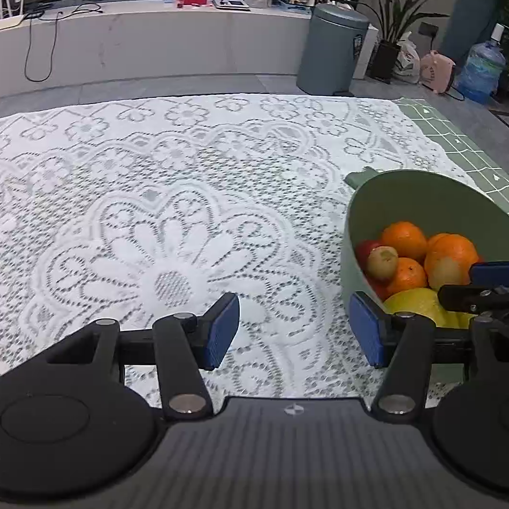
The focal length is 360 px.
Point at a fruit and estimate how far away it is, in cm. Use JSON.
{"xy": [383, 259], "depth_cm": 27.0}
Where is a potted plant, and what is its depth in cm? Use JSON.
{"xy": [396, 15], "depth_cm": 167.1}
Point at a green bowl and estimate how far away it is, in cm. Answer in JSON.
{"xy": [439, 203], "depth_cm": 32.8}
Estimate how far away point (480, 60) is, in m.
1.957
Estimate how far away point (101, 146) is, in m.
0.374
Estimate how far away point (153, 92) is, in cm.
130.9
